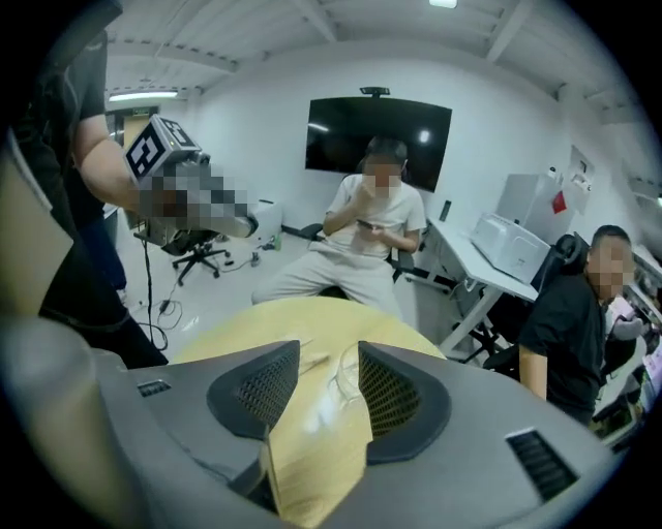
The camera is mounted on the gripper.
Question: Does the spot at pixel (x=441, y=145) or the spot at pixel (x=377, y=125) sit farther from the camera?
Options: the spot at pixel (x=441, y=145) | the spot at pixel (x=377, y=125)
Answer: the spot at pixel (x=377, y=125)

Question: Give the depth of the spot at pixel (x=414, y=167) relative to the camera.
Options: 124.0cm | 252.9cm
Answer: 124.0cm

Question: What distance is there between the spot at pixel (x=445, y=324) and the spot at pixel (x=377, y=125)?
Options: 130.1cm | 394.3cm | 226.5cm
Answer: 226.5cm

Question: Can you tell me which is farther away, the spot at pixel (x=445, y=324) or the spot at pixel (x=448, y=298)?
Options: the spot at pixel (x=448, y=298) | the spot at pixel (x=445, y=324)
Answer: the spot at pixel (x=448, y=298)

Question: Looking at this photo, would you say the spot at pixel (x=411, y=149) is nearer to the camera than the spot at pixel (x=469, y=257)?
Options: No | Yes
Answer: No

